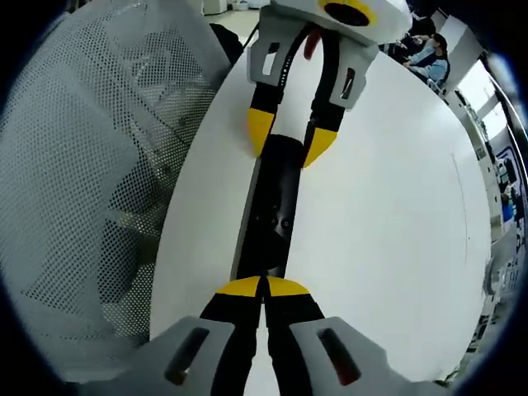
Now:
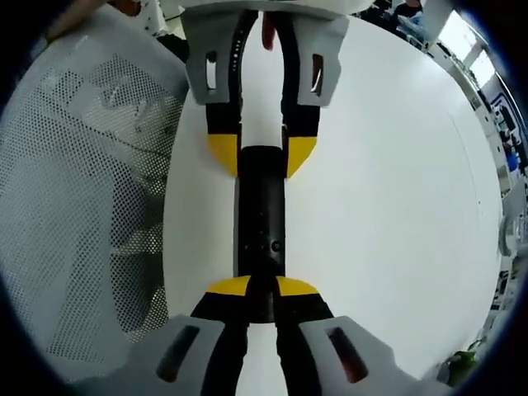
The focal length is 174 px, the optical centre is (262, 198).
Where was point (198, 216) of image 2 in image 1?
[214, 184]
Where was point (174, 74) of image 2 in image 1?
[215, 62]
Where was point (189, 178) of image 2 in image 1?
[213, 150]
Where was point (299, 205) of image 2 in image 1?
[312, 193]
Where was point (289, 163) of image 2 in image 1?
[310, 152]
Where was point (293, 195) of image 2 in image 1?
[307, 184]
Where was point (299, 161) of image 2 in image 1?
[318, 152]
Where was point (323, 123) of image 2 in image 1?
[341, 132]
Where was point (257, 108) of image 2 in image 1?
[286, 107]
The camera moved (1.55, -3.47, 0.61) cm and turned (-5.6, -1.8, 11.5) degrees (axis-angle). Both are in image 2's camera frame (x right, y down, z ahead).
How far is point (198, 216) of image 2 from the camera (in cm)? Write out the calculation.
Match in image 1: (214, 184)
Lens distortion: small
Without the rotation = (214, 184) rotated by (5.6, 1.8, -11.5) degrees = (216, 176)
Shift in y = 176 - 216 = -40 px
Pixels from centre = 176 - 198 = -22 px
Depth = (focal length * move down - pixels from centre * move ahead) / shift = (174 * (-3.47) - (-22) * 0.61) / (-40) = (-603.78 - (-13.42)) / (-40) = -590.36 / (-40) = 14.8 cm
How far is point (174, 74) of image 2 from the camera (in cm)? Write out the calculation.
Match in image 1: (215, 62)
Lens distortion: too large to triangulate
Estimated depth ≈ 17.2 cm
